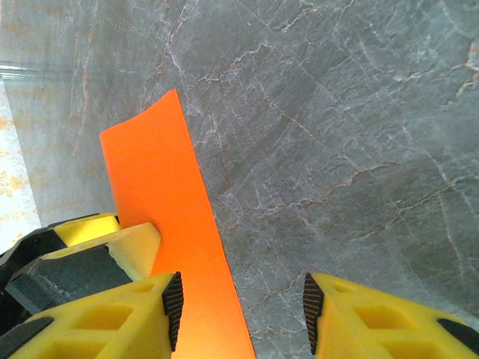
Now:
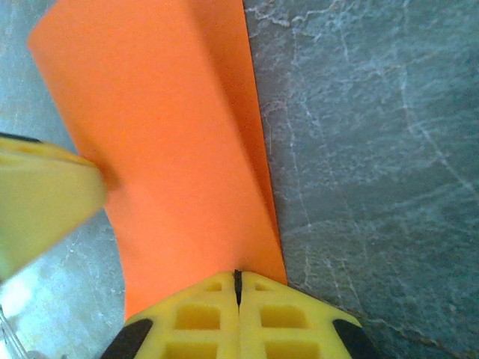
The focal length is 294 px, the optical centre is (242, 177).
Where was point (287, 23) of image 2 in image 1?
[218, 79]
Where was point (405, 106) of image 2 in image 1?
[266, 97]
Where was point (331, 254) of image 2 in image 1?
[264, 180]
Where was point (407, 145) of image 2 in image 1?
[271, 113]
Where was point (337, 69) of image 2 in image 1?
[240, 92]
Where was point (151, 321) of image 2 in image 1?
on the gripper
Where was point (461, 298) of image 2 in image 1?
[311, 171]
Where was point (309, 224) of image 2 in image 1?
[251, 169]
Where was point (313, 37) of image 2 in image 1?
[228, 81]
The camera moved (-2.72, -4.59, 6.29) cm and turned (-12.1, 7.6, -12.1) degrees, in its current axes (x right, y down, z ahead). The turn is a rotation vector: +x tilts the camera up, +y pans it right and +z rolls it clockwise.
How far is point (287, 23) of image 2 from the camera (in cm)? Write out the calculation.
In image 1: (218, 79)
Lens distortion: small
Corrected for the turn = (218, 79) rotated by (12.1, -7.6, 12.1) degrees = (205, -6)
Shift in x = 205 - 287 = -82 px
Pixels from centre = 205 - 242 = -37 px
Depth = (focal length · move right - pixels from centre · move ahead) / shift = (294 · (-2.72) - (-37) · 6.29) / (-82) = (-799.68 - (-232.73)) / (-82) = -566.95 / (-82) = 6.9 cm
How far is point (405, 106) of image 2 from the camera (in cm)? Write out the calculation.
In image 1: (266, 97)
Lens distortion: small
Corrected for the turn = (266, 97) rotated by (12.1, -7.6, 12.1) degrees = (252, 30)
Shift in x = 252 - 405 = -153 px
Pixels from centre = 252 - 242 = 10 px
Depth = (focal length · move right - pixels from centre · move ahead) / shift = (294 · (-2.72) - 10 · 6.29) / (-153) = (-799.68 - 62.9) / (-153) = -862.58 / (-153) = 5.6 cm
